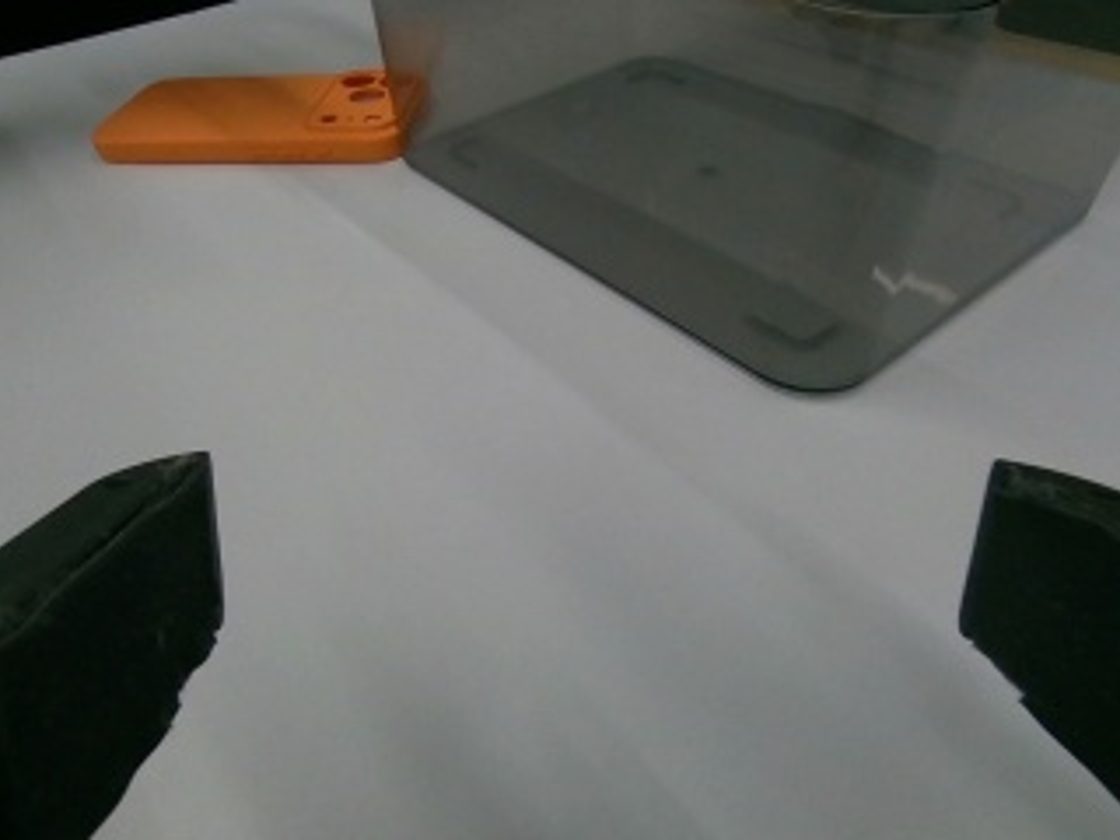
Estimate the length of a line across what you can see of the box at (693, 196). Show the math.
Actual size ≈ 22.0 cm
Edges: (460, 196), (1097, 196)
Size in the image = 1097 - 460 = 637 px
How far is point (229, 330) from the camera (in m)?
0.256
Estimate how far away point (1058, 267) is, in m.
0.245
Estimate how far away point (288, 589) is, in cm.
18.0
